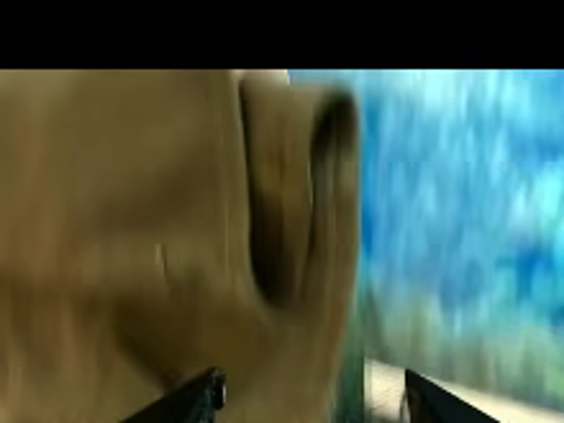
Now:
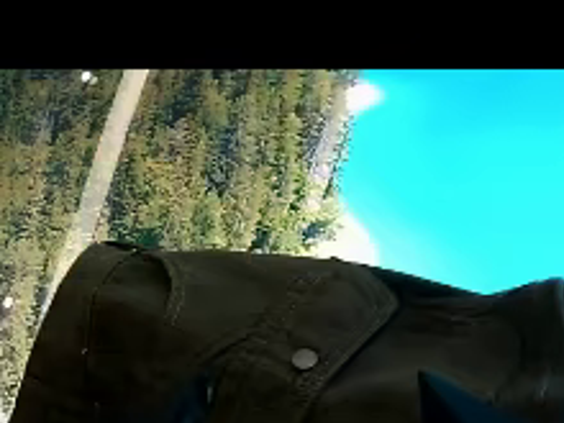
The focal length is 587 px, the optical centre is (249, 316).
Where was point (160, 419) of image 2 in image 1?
on the gripper
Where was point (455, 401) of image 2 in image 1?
on the gripper
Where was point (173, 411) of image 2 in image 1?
on the gripper
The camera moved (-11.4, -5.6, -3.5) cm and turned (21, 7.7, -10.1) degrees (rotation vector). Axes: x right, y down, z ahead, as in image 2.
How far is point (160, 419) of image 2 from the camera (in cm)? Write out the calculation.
In image 1: it moves with the camera, so can't triangulate
Depth ≈ 13.1 cm
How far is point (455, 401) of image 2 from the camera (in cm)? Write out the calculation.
In image 1: it moves with the camera, so can't triangulate
Depth ≈ 14.1 cm
